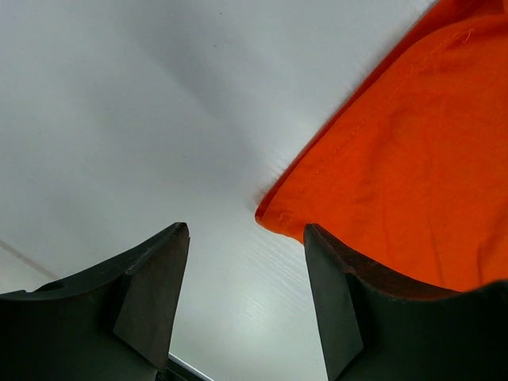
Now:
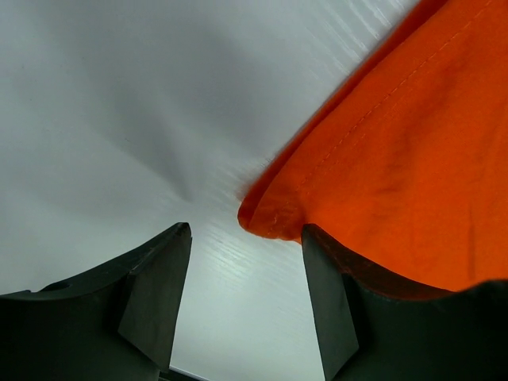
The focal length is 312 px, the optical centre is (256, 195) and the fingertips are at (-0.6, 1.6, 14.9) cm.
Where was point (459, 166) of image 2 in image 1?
[412, 183]
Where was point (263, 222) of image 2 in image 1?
[272, 217]
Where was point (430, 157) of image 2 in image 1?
[390, 175]
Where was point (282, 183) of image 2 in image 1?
[286, 190]
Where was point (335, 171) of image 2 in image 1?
[323, 183]
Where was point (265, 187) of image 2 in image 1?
[274, 193]
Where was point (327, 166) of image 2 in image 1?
[318, 179]
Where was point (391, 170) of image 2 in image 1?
[364, 184]
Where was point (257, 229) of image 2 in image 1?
[267, 223]
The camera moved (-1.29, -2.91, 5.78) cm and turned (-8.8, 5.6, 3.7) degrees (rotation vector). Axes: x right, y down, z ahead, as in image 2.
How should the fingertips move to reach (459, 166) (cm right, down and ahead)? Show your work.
Same point in image 1: (412, 183)
Lens distortion: small
Without the rotation = (412, 183) rotated by (8.8, -5.6, -3.7) degrees = (376, 127)
Parallax in x = 376 - 459 = -83 px
Pixels from centre = 376 - 256 = 120 px
Depth = (focal length × move right - pixels from centre × move ahead) / parallax = (312 × (-1.29) - 120 × 5.78) / (-83) = (-402.48 - 693.6) / (-83) = -1096.08 / (-83) = 13.2 cm
Right of the camera = (x - centre x) × depth / focal length = (459 - 256) × 13.2 / 312 = 8.6 cm
Down from the camera = (y - centre y) × depth / focal length = (166 - 195) × 13.2 / 312 = -1.2 cm
Offset = (right, down, depth) - fingertips = (8.6, -1.2, 13.2) - (-0.6, 1.6, 14.9) = (9.2, -2.8, -1.7) cm
Between the fingers? no
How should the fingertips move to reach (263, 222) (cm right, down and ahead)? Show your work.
Same point in image 1: (272, 217)
Lens distortion: small
Without the rotation = (272, 217) rotated by (8.8, -5.6, -3.7) degrees = (241, 169)
Parallax in y = 169 - 222 = -53 px
Pixels from centre = 169 - 195 = -26 px
Depth = (focal length × move down - pixels from centre × move ahead) / parallax = (312 × (-2.91) - (-26) × 5.78) / (-53) = (-907.92 - (-150.28)) / (-53) = -757.64 / (-53) = 14.3 cm
Right of the camera = (x - centre x) × depth / focal length = (263 - 256) × 14.3 / 312 = 0.3 cm
Down from the camera = (y - centre y) × depth / focal length = (222 - 195) × 14.3 / 312 = 1.2 cm
Offset = (right, down, depth) - fingertips = (0.3, 1.2, 14.3) - (-0.6, 1.6, 14.9) = (0.9, -0.4, -0.6) cm
Between the fingers? yes
